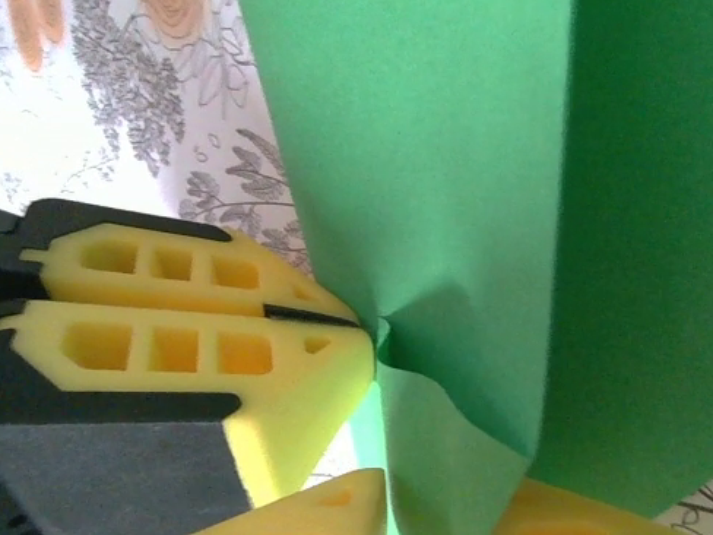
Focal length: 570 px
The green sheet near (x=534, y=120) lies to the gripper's right.
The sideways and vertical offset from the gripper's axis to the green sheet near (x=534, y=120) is 1.5 cm to the right and 5.8 cm up.
